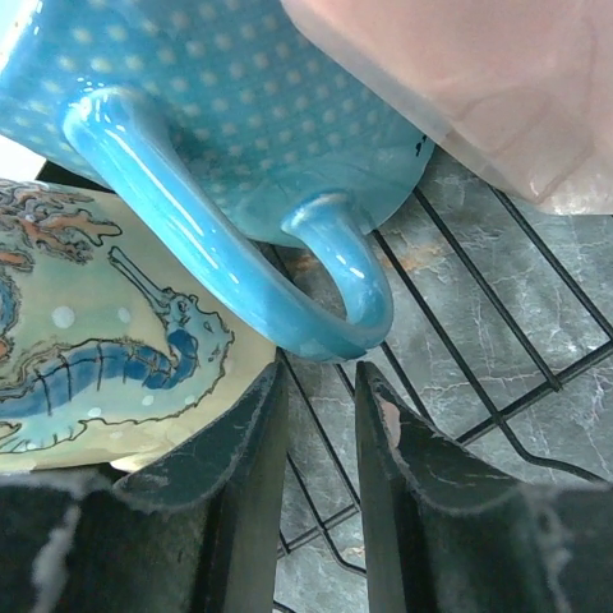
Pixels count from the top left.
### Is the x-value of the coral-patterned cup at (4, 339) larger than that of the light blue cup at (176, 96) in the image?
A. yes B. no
B

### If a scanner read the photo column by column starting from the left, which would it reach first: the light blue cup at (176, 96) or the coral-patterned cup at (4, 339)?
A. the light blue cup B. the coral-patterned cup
B

